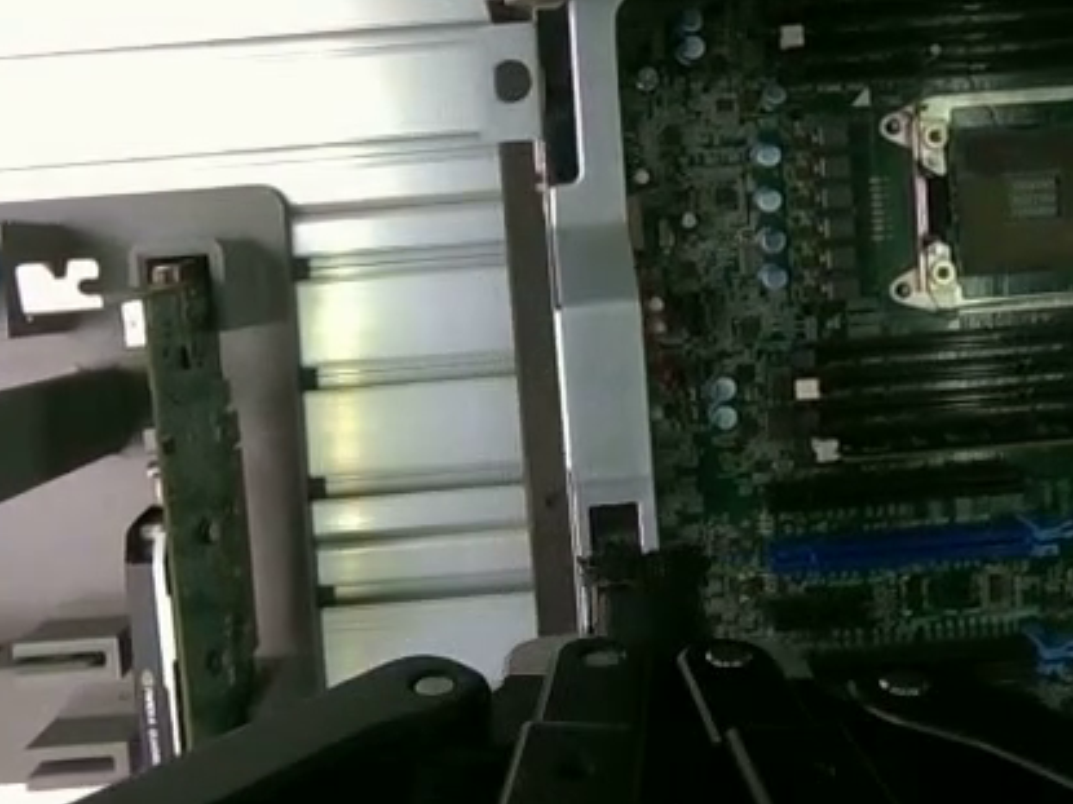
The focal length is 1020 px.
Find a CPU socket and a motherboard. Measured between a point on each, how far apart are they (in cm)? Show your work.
CPU socket: pixel (1032, 177), depth ≈ 34.9 cm
Motherboard: pixel (1019, 226), depth ≈ 34.9 cm
Difference in the image plane ≈ 1.7 cm
Depth difference = 34.9 − 34.9 = 0.0 cm
Distance = √(difference in the image plane² + depth difference²) = √(1.7² + 0.0²) = 1.7 cm
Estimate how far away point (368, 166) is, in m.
0.36
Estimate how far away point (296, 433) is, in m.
0.36
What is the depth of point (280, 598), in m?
0.37
